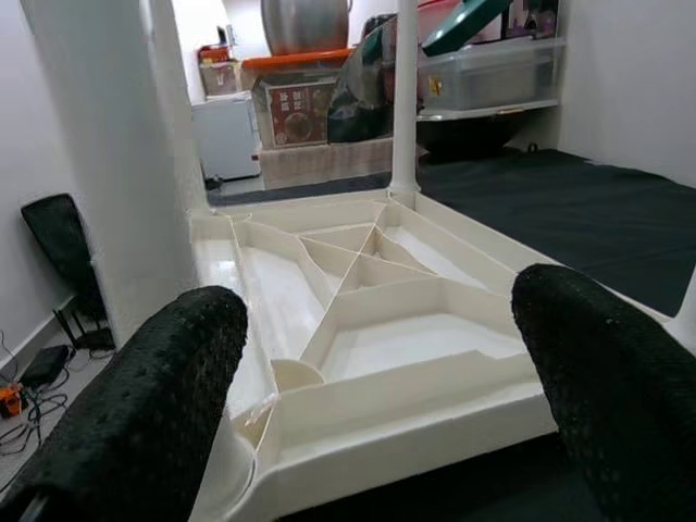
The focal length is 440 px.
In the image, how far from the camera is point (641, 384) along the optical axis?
63mm

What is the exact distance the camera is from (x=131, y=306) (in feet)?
0.50

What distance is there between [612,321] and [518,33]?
1160mm

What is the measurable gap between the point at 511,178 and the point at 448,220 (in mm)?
365

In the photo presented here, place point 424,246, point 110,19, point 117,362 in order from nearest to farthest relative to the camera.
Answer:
point 117,362
point 110,19
point 424,246

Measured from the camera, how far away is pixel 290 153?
1327mm

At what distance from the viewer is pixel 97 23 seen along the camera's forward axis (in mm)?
135

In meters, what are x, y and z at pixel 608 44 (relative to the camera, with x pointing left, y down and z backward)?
(-0.505, -0.424, -0.870)

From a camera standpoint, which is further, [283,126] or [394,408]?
[283,126]

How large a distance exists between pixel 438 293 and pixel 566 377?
0.859 ft

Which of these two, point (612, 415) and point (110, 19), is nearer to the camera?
point (612, 415)

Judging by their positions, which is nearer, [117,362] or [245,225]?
[117,362]

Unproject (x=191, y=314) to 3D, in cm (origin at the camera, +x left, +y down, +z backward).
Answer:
(2.9, 1.0, -8.1)

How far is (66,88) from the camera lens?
13.7 centimetres

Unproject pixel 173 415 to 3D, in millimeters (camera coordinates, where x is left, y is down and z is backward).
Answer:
(27, 23, -66)

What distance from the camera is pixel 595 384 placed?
73mm

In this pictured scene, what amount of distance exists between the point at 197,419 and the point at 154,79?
12.4 centimetres

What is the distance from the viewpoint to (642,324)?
0.231ft

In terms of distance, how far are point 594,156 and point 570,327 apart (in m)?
0.99

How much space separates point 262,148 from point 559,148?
829 millimetres

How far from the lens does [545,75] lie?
3.260 ft

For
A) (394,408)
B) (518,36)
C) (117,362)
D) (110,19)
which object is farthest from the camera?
(518,36)

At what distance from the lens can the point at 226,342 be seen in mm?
91
